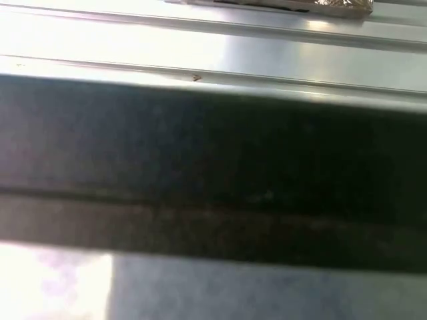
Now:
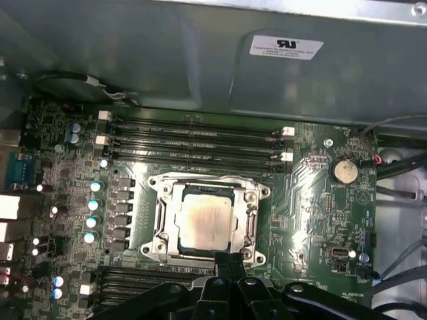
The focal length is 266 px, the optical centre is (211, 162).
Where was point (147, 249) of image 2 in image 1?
out of view
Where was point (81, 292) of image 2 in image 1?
out of view
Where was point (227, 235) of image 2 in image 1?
out of view
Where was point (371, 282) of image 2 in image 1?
out of view
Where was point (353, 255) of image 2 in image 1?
out of view
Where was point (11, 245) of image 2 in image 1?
out of view
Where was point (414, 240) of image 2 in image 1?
out of view
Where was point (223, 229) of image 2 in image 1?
out of view
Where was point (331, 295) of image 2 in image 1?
on the gripper
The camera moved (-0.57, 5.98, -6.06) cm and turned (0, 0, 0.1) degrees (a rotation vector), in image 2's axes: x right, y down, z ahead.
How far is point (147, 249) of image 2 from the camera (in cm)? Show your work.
Match in image 1: out of view, so can't triangulate
Depth ≈ 21.8 cm
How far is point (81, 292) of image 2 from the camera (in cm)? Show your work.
Match in image 1: out of view, so can't triangulate
Depth ≈ 19.6 cm
